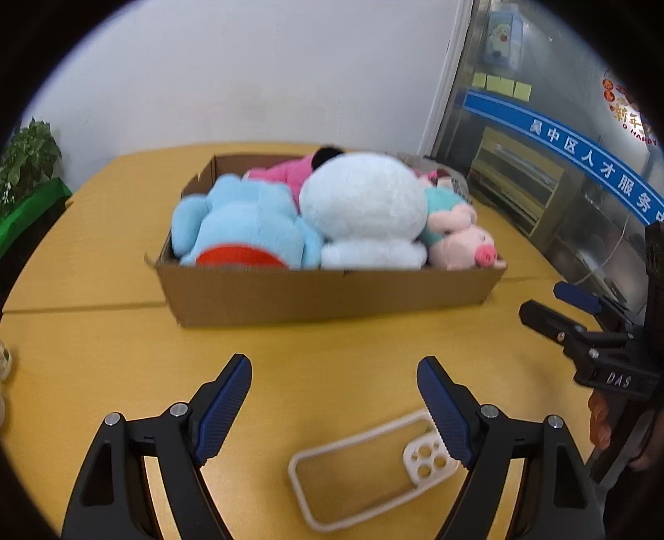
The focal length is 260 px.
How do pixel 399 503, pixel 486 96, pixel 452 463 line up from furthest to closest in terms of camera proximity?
pixel 486 96 → pixel 452 463 → pixel 399 503

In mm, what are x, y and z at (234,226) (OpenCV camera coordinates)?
(-93, -57, 221)

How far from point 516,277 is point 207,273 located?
582 millimetres

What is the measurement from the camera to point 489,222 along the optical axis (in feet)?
2.230

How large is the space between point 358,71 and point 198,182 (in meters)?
0.803

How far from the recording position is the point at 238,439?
0.580 feet

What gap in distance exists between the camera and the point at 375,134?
914 millimetres

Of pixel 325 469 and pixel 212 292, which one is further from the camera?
pixel 212 292

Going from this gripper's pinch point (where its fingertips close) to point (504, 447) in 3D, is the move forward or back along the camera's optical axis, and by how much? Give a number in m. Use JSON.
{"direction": "back", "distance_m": 0.076}

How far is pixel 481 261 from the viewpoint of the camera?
0.294m

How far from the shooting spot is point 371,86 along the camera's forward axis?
75.4cm

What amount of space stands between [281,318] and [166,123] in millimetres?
908

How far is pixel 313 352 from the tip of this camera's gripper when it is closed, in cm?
13.2

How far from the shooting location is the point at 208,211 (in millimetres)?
250

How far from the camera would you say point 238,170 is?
0.431 m

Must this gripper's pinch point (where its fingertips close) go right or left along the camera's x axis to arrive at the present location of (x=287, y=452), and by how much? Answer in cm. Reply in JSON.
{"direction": "left", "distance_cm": 3.8}

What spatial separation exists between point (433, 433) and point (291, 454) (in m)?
0.135

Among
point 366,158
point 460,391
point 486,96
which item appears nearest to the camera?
point 460,391

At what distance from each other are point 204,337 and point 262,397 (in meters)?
0.090

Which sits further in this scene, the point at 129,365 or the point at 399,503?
the point at 129,365

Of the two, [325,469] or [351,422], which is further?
[351,422]

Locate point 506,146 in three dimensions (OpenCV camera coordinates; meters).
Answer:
(0.662, -0.538, 0.703)

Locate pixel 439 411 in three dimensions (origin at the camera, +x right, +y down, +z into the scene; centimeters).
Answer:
(4.3, 5.0, 8.8)

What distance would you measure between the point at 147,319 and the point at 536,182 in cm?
107.9

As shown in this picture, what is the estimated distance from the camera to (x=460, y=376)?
0.264 metres

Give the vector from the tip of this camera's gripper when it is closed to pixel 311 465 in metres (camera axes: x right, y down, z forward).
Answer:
(-0.018, 0.113, 0.043)

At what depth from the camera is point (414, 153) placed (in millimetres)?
1020
